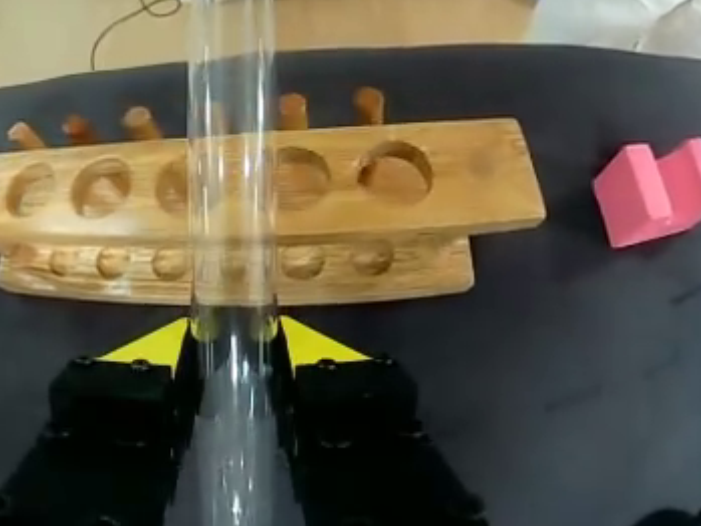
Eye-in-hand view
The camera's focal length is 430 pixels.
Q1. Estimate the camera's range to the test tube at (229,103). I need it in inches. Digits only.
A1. 3.5

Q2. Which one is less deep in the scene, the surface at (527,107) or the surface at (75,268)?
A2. surface at (75,268)

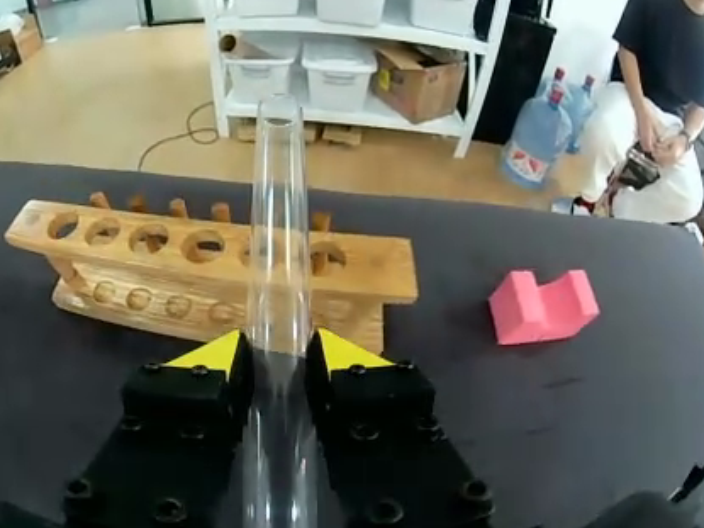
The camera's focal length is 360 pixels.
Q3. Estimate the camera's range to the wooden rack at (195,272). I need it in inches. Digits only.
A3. 6.2

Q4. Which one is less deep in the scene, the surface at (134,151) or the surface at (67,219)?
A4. surface at (67,219)

